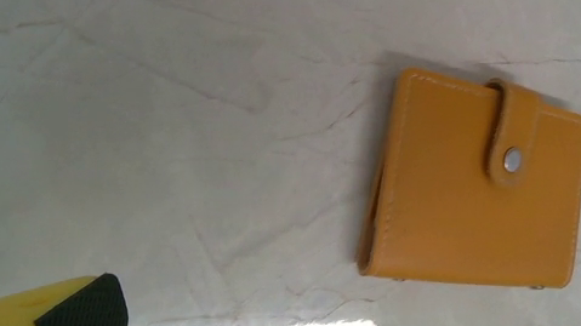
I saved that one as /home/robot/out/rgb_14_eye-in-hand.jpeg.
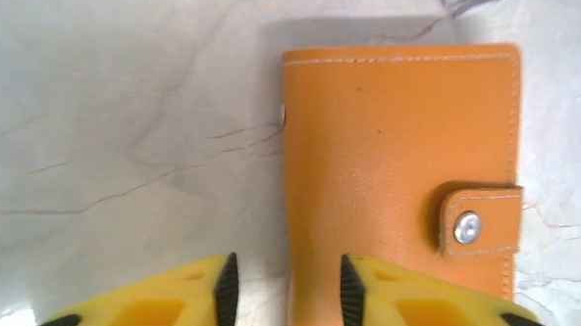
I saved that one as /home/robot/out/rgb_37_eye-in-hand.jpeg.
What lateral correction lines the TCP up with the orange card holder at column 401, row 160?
3.0 cm to the right
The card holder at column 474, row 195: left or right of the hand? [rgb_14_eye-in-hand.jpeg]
right
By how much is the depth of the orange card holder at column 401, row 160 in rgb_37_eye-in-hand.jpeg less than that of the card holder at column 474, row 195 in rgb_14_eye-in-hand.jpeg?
7.9 cm
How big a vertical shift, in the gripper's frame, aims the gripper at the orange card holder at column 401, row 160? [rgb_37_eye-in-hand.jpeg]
1.9 cm up
